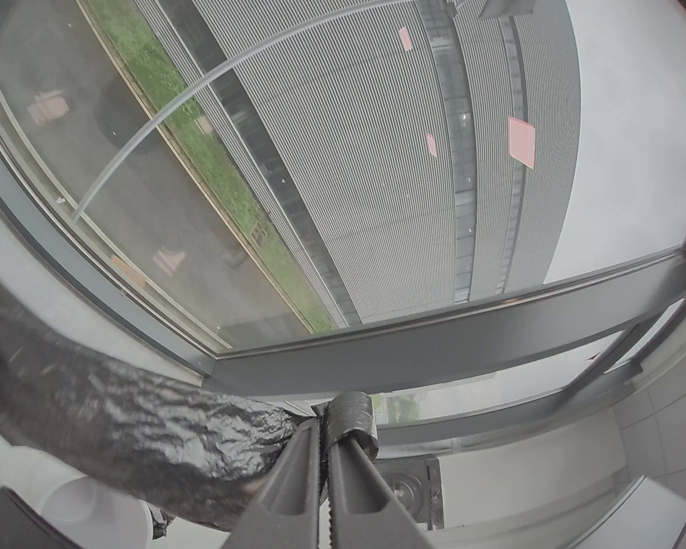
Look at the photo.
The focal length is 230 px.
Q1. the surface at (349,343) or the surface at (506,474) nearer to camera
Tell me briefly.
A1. Looks like the surface at (349,343).

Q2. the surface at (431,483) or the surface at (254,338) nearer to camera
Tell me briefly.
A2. Looks like the surface at (254,338).

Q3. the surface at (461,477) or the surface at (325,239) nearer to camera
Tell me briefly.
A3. Looks like the surface at (325,239).

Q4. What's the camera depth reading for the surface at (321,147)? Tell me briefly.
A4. The camera is 34.0 cm from the surface at (321,147).

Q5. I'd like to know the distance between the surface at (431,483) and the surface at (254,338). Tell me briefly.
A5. Somewhere around 182.9 cm.

